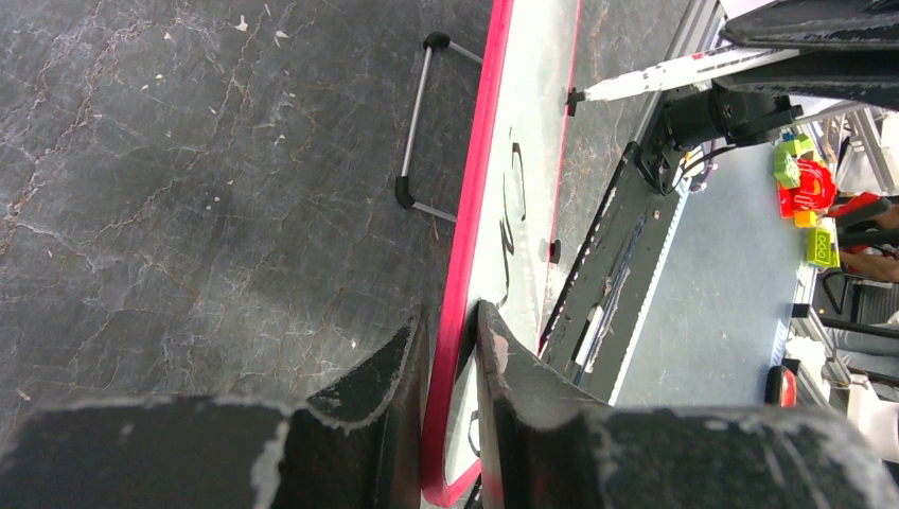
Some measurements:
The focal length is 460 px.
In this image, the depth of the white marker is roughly 16.4 centimetres.
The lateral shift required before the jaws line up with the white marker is 9.4 centimetres to the right.
